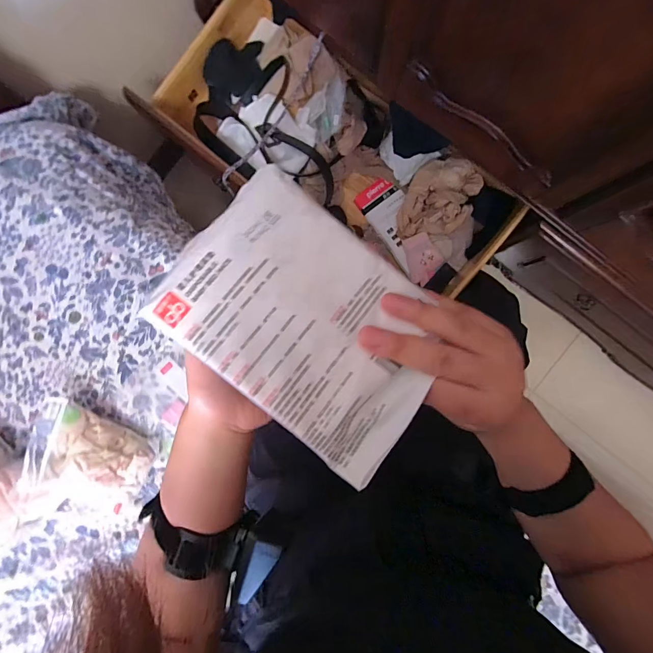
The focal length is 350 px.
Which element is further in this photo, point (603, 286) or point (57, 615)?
point (603, 286)

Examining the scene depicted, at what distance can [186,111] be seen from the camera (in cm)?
88.7

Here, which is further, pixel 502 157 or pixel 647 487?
pixel 647 487

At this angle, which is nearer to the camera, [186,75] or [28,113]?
[28,113]

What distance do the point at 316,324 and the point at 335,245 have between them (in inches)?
2.05

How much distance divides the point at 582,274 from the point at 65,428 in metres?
1.00

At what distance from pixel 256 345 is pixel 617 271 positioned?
2.635 feet

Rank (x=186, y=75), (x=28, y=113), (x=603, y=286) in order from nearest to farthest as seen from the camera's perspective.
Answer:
(x=28, y=113) → (x=603, y=286) → (x=186, y=75)

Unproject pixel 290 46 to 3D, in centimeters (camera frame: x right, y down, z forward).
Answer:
(-9.0, -69.3, 87.0)

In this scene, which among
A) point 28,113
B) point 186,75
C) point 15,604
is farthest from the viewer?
point 186,75

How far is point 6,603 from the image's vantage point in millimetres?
535

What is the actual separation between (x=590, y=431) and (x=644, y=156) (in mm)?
1322

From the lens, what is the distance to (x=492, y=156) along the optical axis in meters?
0.63

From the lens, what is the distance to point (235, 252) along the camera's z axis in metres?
0.21

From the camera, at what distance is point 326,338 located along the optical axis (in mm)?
217

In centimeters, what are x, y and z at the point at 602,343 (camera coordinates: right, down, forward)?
(74.6, 4.5, 95.2)

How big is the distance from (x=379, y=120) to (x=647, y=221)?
1.883ft

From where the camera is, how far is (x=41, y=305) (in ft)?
1.73

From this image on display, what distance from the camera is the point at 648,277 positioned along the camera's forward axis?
2.162 feet

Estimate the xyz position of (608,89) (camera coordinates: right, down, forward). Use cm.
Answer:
(36.0, -30.2, 44.9)

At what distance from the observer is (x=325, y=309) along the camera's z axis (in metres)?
0.22

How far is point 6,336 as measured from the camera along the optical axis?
1.738 feet

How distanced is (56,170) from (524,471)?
743 mm
